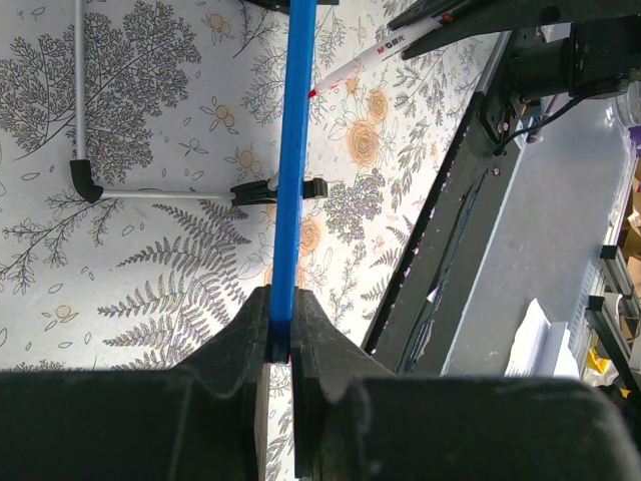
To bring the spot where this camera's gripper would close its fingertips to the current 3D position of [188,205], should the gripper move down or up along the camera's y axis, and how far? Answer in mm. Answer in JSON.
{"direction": "up", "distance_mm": 44}

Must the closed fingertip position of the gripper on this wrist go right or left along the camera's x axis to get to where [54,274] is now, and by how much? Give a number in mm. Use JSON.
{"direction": "left", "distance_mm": 137}

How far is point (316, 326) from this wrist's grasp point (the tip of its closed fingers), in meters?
0.048

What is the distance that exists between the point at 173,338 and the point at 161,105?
0.151m

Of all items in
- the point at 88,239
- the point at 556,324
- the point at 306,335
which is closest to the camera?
the point at 306,335

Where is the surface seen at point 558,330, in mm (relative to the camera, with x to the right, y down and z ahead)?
(379, 144, 708)

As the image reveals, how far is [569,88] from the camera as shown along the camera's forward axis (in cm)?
51.4

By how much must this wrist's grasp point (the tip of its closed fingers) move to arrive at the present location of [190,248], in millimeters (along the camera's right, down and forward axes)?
(-76, -15, 137)

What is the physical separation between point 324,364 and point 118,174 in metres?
0.221

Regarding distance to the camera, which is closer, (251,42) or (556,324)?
(251,42)

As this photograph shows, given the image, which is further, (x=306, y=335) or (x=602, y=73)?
(x=602, y=73)

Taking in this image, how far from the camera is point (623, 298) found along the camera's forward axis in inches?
36.68

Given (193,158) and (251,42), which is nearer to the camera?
(193,158)

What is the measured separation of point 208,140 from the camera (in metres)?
0.291

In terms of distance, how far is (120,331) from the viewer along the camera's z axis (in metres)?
0.256

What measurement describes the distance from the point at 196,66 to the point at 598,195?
81.7 centimetres

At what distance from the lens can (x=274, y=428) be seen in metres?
0.342

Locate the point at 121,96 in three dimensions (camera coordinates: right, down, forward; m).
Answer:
(-0.120, -0.086, 0.251)

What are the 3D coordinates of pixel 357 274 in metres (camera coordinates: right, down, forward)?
(0.033, 0.031, 0.399)

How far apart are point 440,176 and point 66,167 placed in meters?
0.375

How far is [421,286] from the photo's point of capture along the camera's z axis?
0.467m

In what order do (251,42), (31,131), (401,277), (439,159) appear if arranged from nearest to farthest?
(31,131)
(251,42)
(401,277)
(439,159)

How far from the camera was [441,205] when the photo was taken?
485 millimetres

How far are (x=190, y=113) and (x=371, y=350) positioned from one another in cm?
27.1

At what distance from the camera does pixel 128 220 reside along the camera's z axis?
257mm

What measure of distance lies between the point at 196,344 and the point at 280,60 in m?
0.219

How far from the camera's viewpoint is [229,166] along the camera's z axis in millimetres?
303
